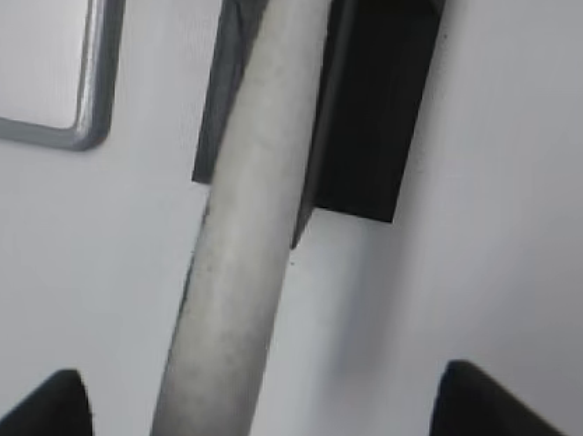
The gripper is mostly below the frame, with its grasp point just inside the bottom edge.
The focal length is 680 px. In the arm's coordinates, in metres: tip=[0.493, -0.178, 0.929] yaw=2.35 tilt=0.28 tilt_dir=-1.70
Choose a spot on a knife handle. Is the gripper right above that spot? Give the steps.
Knife handle: pixel (234, 292)
Where the gripper would land: (269, 405)
Offset right in the image ~ -0.006 m
Offset up in the image ~ 0.023 m
Image right, in the arm's axes = (cos(yaw), sin(yaw)) = (cos(2.35), sin(2.35)) = (-0.703, 0.711)
Image up, in the arm's axes = (-sin(yaw), cos(yaw)) = (-0.711, -0.703)
Move = offset right * image right + offset up * image up = -0.006 * (-0.703, 0.711) + 0.023 * (-0.711, -0.703) = (-0.012, -0.020) m
Target = tip + move = (0.493, -0.178) + (-0.012, -0.020) = (0.481, -0.198) m
Length of the move = sqrt((-0.012)**2 + (-0.020)**2) = 0.023 m
Lined up (within 0.02 m)? 0.023 >= 0.02, so no
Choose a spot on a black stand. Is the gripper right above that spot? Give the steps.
Black stand: pixel (379, 95)
Where the gripper would land: (269, 405)
Offset right in the image ~ 0.020 m
Offset up in the image ~ 0.063 m
Image right, in the arm's axes = (cos(yaw), sin(yaw)) = (cos(2.35), sin(2.35)) = (-0.703, 0.711)
Image up, in the arm's axes = (-sin(yaw), cos(yaw)) = (-0.711, -0.703)
Move = offset right * image right + offset up * image up = 0.020 * (-0.703, 0.711) + 0.063 * (-0.711, -0.703) = (-0.059, -0.030) m
Target = tip + move = (0.493, -0.178) + (-0.059, -0.030) = (0.434, -0.208) m
Length of the move = sqrt((-0.059)**2 + (-0.030)**2) = 0.066 m
Lined up (within 0.02 m)? 0.066 >= 0.02, so no
